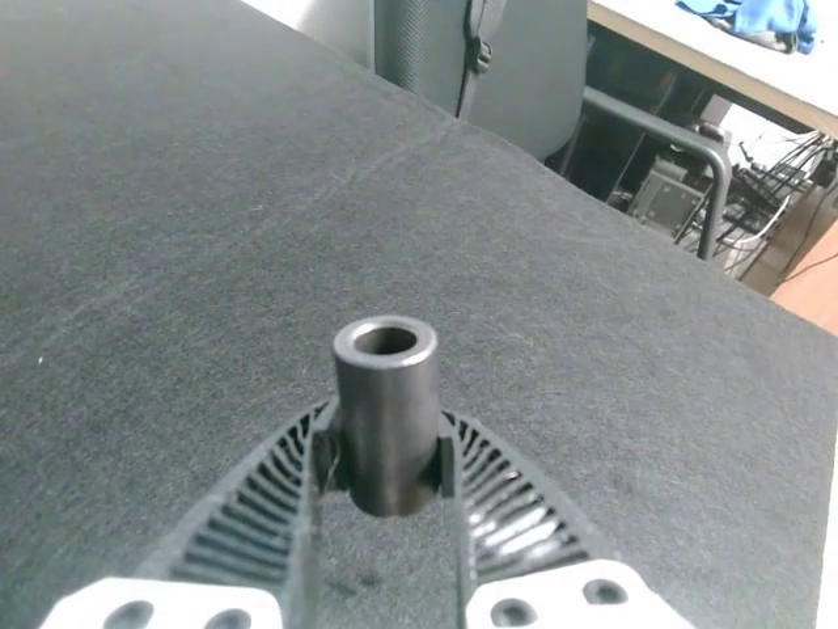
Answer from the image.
the sleeve at (382, 395)_width = 19 mm.
depth of the sleeve at (382, 395) = 104 mm.
the sleeve at (382, 395) length = 40 mm.
